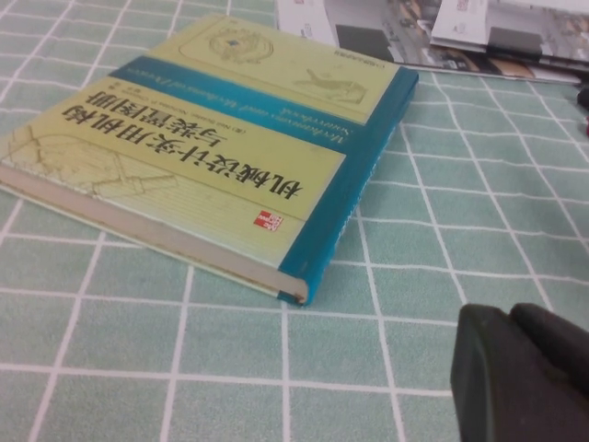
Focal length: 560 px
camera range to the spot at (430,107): 46.1 cm
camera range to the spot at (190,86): 38.3 cm
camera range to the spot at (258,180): 31.5 cm
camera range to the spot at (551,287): 31.4 cm
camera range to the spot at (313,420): 23.4 cm
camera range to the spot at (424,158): 40.0 cm
